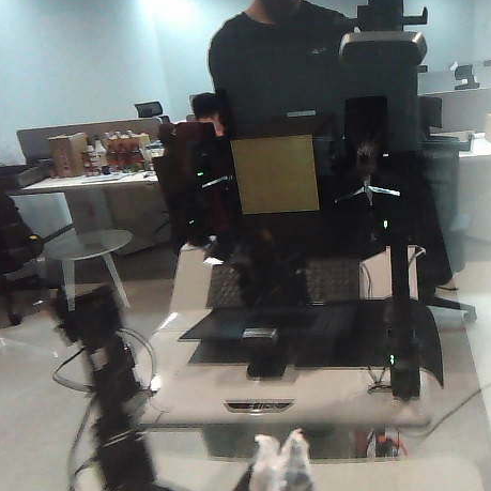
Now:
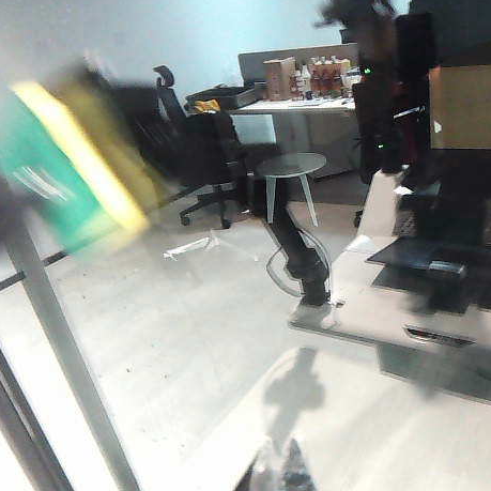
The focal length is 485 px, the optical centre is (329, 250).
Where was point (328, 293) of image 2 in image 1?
[139, 382]
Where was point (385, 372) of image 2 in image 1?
[214, 456]
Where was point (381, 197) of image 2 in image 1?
[190, 270]
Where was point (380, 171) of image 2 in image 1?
[187, 244]
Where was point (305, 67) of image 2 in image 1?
[98, 142]
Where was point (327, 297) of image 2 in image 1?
[139, 387]
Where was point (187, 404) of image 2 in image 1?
out of view
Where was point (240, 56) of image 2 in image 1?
[19, 132]
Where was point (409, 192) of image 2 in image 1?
[218, 262]
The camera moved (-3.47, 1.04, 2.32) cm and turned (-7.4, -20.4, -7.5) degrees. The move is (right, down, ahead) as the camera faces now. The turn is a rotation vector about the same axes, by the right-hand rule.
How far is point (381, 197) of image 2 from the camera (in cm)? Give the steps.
Same point in image 1: (190, 270)
Lens distortion: small
Without the rotation = (190, 270) rotated by (7.4, 20.4, 7.5) degrees = (369, 201)
Disparity in x = 369 − 381 = -12 px
Pixels from centre = 369 − 329 = 40 px
Depth = (focal length × move right − pixels from centre × move ahead) / disparity = (485 × (-3.47) − 40 × 2.32) / (-12) = (-1682.95 − 92.8) / (-12) = -1775.75 / (-12) = 148.0 cm
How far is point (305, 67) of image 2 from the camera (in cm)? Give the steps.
Same point in image 1: (98, 142)
Lens distortion: small
Without the rotation = (98, 142) rotated by (7.4, 20.4, 7.5) degrees = (300, 70)
Disparity in x = 300 − 305 = -5 px, too small to triangulate
Depth by eye ≈ 389.5 cm
